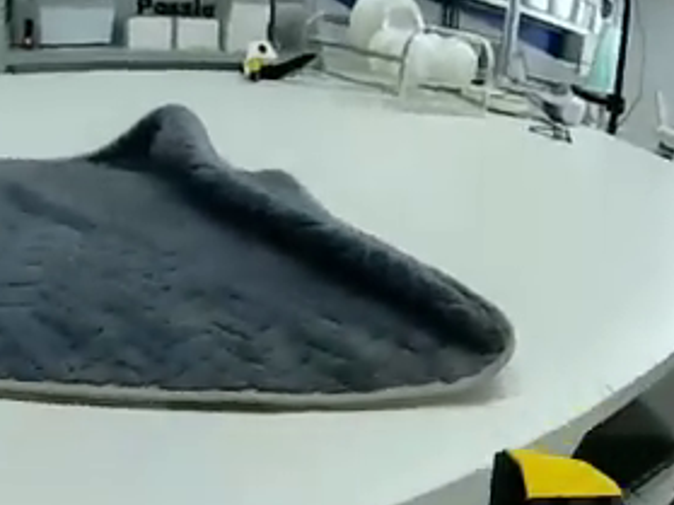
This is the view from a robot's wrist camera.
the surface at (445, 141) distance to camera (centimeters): 80.2
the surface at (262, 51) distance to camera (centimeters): 118.8
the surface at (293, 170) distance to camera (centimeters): 54.3
